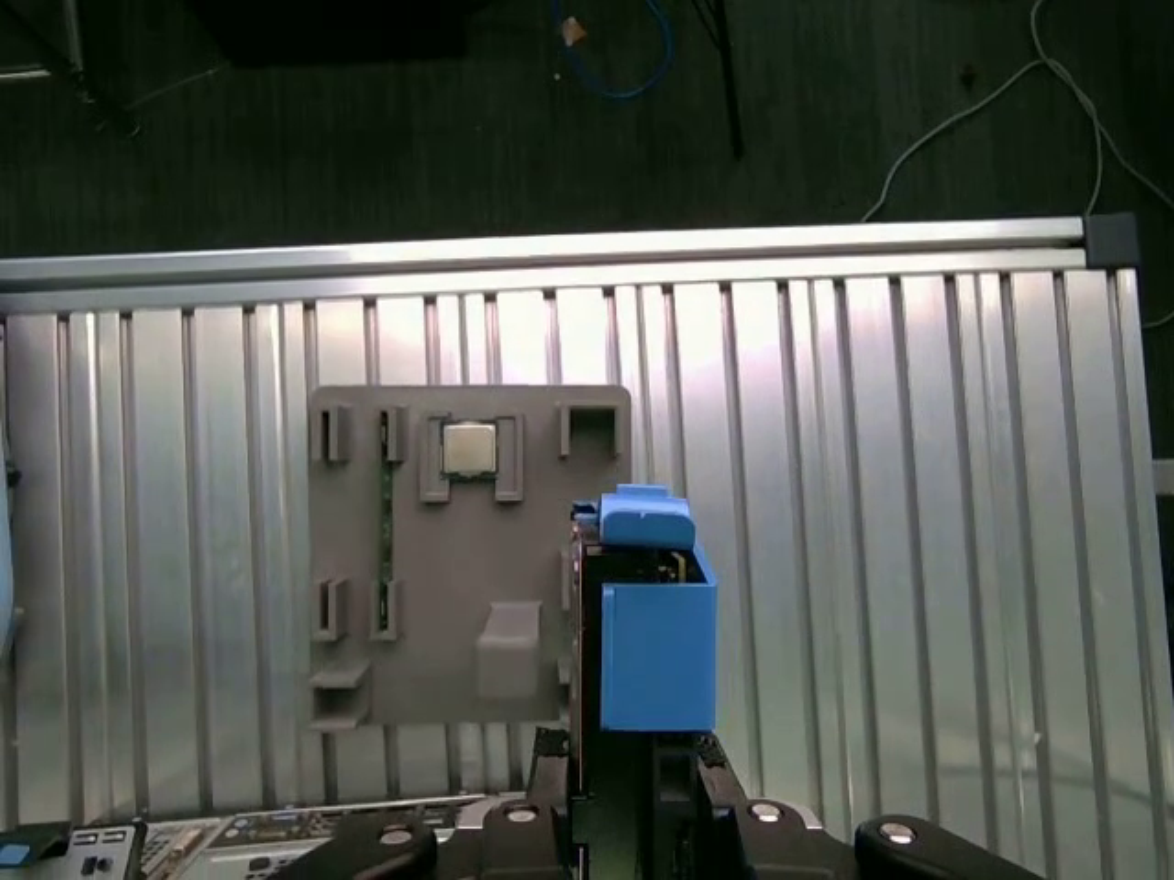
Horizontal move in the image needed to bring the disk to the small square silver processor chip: left.
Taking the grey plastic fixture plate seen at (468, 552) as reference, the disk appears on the right side in the photo.
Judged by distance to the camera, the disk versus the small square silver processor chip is closer.
